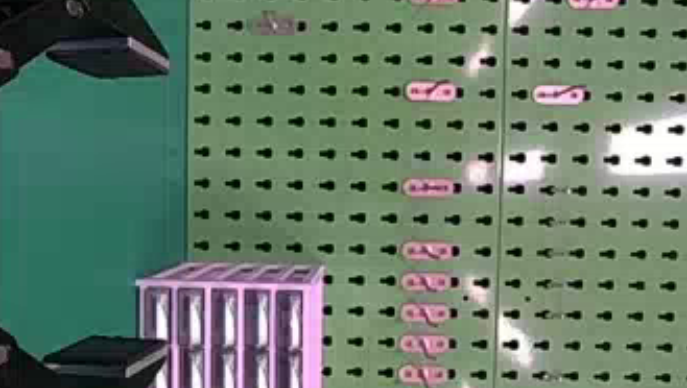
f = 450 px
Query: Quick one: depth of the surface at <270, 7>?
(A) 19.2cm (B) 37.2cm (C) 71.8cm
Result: C
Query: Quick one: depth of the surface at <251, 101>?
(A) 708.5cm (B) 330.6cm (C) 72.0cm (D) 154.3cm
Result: C
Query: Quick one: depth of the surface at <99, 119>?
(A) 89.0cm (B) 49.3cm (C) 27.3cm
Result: B
